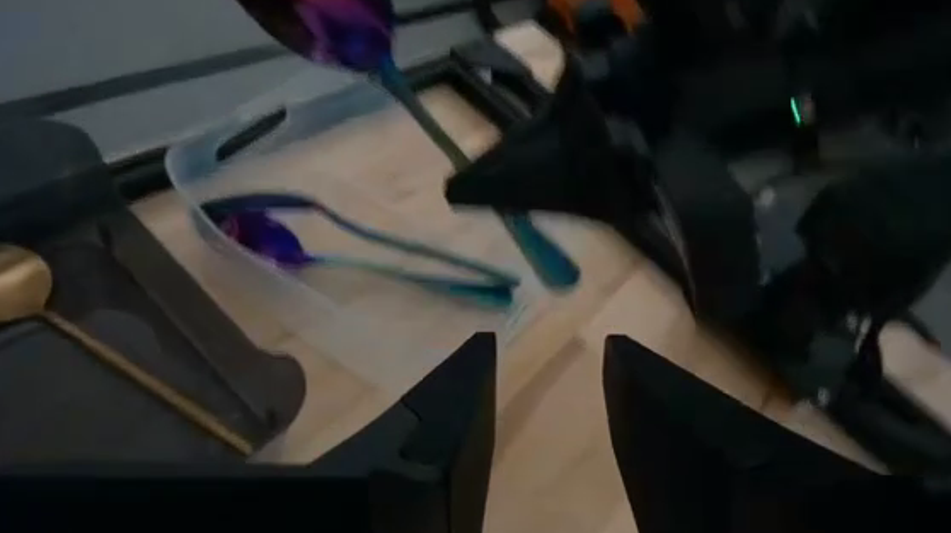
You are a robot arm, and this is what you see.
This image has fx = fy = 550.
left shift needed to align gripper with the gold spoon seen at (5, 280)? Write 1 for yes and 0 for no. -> 1
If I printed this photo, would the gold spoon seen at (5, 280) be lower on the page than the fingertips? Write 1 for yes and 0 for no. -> 0
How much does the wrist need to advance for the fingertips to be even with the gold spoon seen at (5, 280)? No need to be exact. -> about 6 inches
